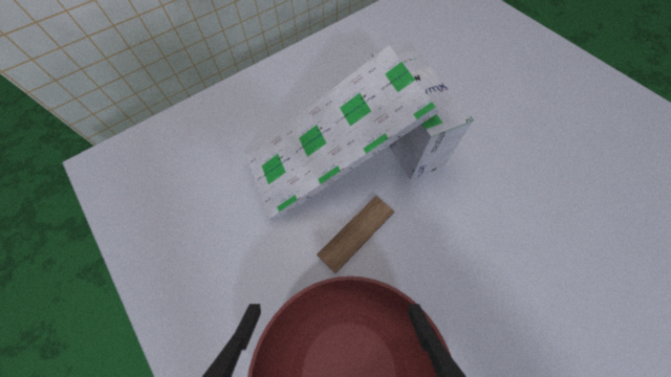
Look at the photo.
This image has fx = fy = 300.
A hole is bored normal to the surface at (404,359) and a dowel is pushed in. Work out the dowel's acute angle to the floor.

roughly 46 deg

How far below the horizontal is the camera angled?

roughly 64 deg

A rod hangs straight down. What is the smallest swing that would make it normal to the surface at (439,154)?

roughly 90 deg

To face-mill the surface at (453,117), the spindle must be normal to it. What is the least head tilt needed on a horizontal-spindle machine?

roughly 90 deg

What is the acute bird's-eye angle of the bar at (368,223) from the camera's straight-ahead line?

roughly 45 deg

